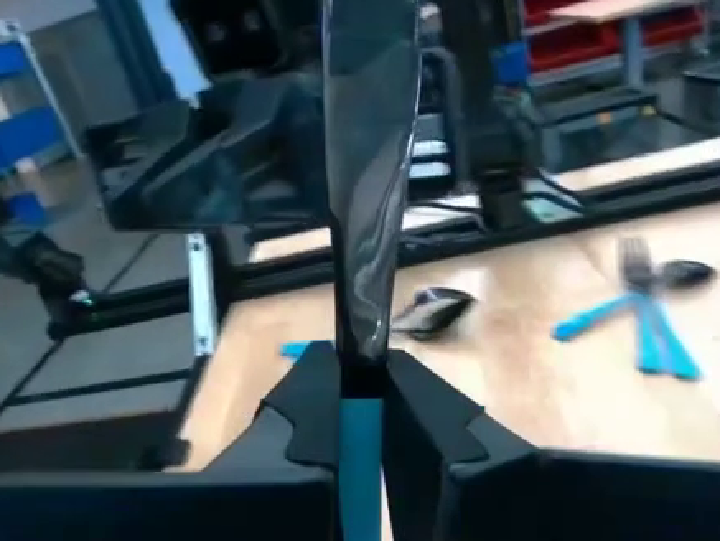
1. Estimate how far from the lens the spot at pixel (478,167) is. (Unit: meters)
0.615
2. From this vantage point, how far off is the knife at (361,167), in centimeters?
8.7
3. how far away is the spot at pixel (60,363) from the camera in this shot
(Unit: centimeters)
242.8
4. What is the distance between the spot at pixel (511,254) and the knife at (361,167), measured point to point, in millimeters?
574
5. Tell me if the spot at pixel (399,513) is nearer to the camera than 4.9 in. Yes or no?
yes
